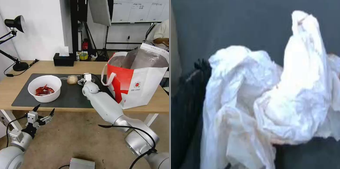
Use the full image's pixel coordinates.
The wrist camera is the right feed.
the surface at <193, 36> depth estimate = 5.3in
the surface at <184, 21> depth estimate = 5.5in
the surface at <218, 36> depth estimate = 5.2in
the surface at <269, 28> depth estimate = 5.2in
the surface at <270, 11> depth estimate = 5.4in
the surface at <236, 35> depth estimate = 5.2in
